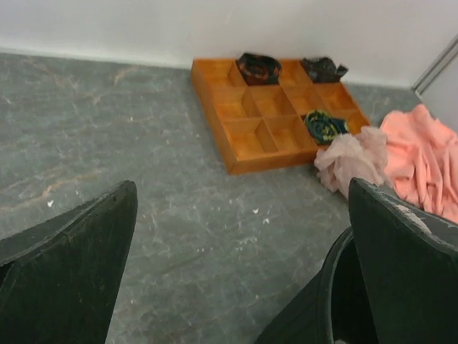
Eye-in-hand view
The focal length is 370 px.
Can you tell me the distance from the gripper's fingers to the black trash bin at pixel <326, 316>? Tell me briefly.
Estimated at 0.163 metres.
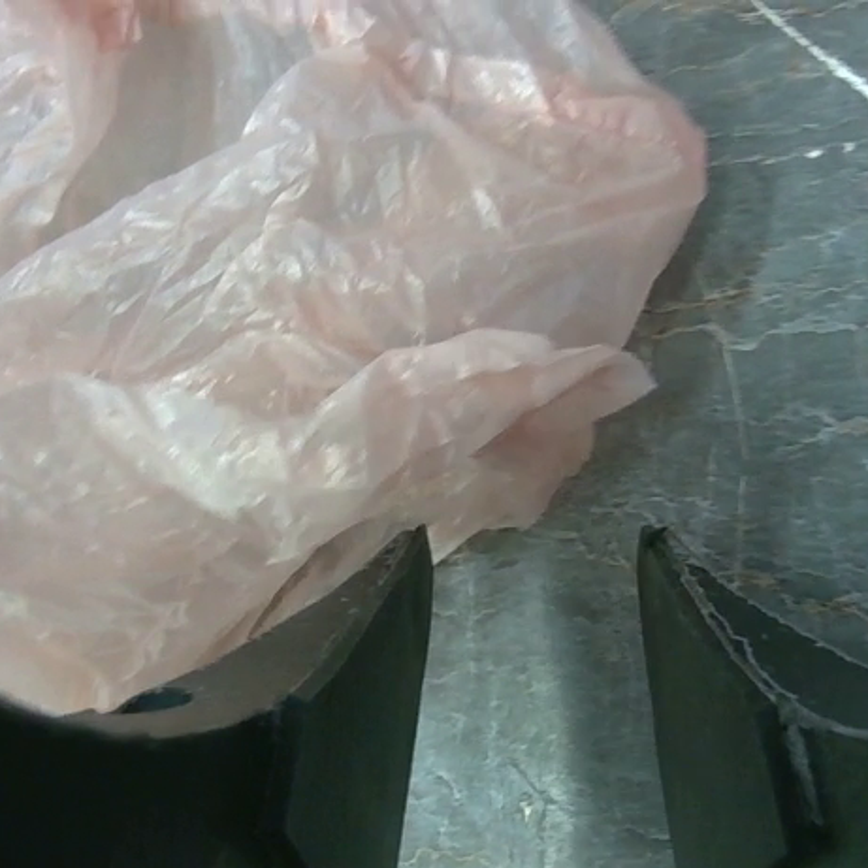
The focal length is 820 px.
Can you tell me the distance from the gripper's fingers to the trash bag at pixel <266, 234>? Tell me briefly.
Estimated at 0.085 metres.
